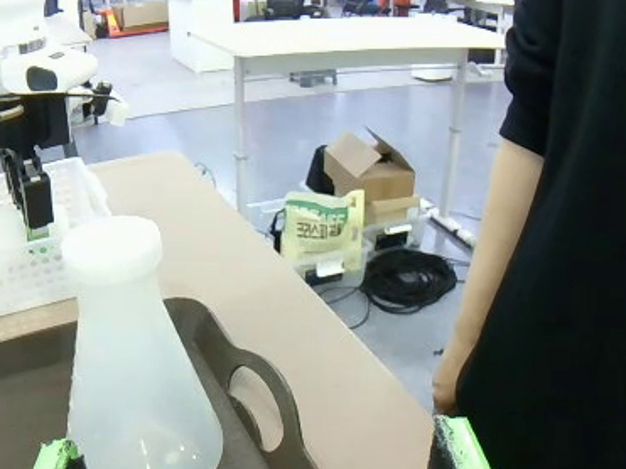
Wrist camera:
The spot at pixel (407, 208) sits 2.290 meters from the camera.
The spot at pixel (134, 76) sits 5.259 meters from the camera.
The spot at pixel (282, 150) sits 3.568 meters from the camera.
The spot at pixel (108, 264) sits 0.279 meters from the camera.
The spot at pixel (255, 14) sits 5.662 meters from the camera.
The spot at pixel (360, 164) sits 2.226 meters from the camera.
